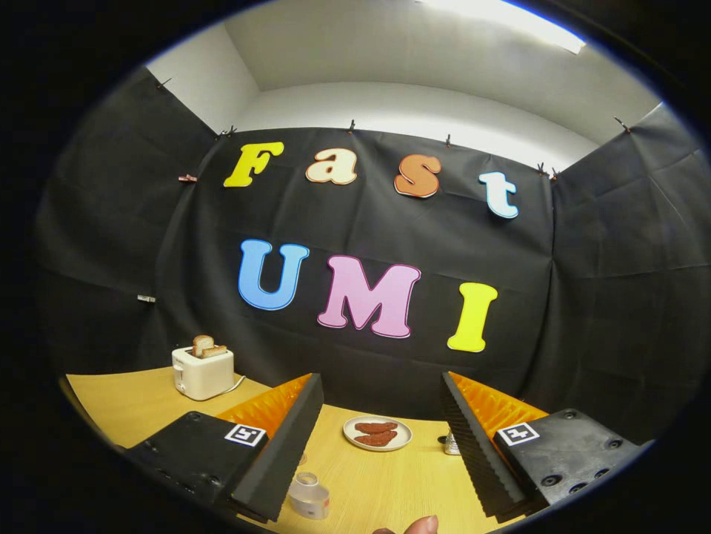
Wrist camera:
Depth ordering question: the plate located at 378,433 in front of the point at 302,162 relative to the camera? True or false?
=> true
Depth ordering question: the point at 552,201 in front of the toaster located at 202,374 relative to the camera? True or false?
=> false
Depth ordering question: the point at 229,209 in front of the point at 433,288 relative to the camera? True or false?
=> false
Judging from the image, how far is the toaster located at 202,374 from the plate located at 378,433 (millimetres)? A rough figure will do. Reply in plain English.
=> Best guess: 538 mm.
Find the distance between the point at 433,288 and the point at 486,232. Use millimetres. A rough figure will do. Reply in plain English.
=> It's about 344 mm.
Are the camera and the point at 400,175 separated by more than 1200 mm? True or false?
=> false
